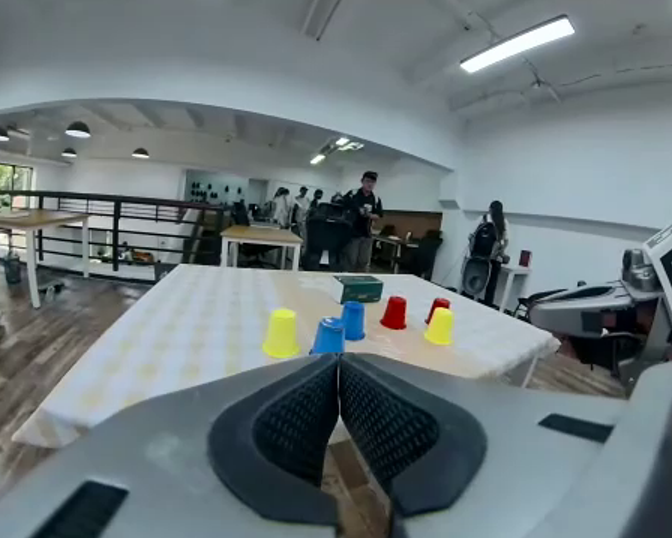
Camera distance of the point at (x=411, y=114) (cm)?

265.8 cm.

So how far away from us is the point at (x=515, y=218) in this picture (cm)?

255.9 cm.

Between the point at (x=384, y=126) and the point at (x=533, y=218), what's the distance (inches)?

89.4 in.

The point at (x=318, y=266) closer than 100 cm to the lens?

No.

